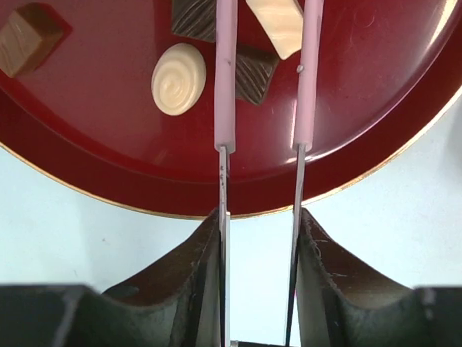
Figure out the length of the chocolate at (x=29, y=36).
3.7cm
